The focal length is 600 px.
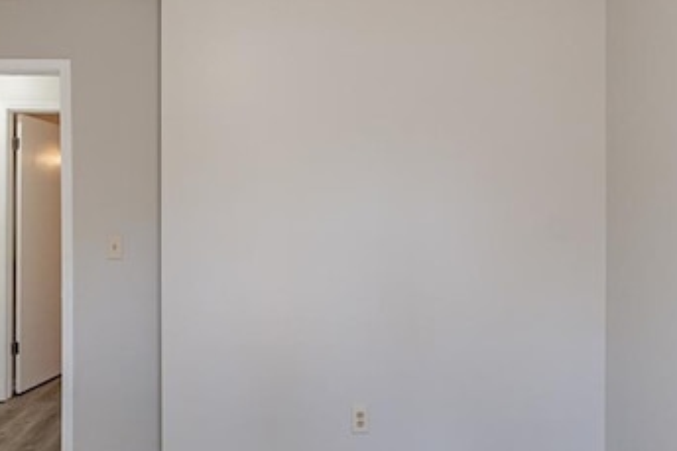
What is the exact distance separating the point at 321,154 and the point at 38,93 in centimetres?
249

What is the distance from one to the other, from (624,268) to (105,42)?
2679 millimetres

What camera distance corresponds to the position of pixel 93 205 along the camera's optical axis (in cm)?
295

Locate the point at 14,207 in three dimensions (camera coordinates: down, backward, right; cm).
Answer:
(-13, -410, -234)

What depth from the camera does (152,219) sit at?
2.99 meters

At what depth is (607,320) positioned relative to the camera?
2868 millimetres

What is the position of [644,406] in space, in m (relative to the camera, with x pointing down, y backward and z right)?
(0.75, -2.63, 1.25)

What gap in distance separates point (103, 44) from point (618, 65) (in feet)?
8.00

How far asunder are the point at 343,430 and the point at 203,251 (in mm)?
1019

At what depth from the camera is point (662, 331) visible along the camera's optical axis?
2.52 meters

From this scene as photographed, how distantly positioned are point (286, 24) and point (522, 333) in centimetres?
175

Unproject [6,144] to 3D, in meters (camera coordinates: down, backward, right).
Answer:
(-0.57, -3.98, -2.33)

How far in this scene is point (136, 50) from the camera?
117 inches

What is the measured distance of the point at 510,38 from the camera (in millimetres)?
2817

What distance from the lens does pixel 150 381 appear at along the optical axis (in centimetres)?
297

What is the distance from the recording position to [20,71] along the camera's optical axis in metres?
2.93

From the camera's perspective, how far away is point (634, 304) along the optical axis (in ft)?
8.80

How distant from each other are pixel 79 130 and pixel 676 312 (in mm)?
2774
